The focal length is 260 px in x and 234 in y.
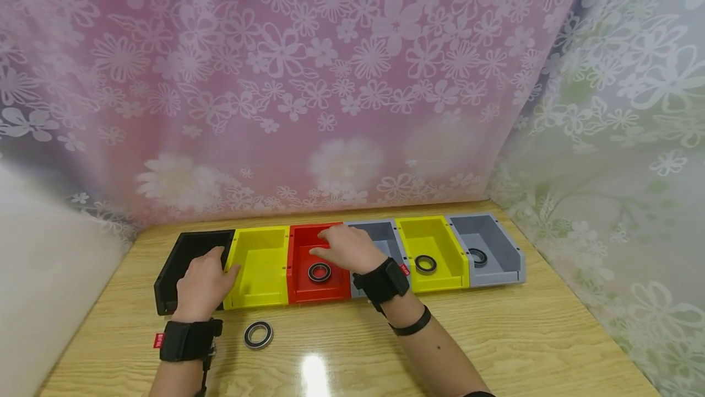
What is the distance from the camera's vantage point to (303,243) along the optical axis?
62.7cm

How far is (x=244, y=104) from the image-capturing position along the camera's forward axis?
49.8 centimetres

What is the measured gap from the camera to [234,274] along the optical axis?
0.482 meters

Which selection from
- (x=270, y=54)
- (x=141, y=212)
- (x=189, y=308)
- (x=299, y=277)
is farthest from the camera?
(x=141, y=212)

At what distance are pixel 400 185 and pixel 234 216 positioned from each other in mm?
450

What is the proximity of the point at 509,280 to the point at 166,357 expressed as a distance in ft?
2.039

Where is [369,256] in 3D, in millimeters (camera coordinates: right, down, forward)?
(34, 97, 403)

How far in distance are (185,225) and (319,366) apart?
1.791ft

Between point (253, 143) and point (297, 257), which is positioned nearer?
point (253, 143)

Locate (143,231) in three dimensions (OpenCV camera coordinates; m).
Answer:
(-0.547, 0.098, 0.708)

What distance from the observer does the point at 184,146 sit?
553mm

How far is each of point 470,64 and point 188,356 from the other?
0.666 metres

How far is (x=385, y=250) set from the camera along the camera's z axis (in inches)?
25.82

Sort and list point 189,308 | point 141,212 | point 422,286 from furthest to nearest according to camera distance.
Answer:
point 141,212 → point 422,286 → point 189,308

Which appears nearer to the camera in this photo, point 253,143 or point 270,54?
point 270,54

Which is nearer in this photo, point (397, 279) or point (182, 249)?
point (397, 279)

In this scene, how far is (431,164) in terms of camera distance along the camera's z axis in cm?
63.0

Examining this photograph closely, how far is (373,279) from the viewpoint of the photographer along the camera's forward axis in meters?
0.387

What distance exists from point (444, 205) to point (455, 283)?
0.306m

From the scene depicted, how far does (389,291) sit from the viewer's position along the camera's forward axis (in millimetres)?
381

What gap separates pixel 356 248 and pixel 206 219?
19.94 inches

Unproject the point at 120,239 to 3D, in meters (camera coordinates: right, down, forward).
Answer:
(-0.531, 0.105, 0.618)

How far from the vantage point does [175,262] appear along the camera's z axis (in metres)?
0.534
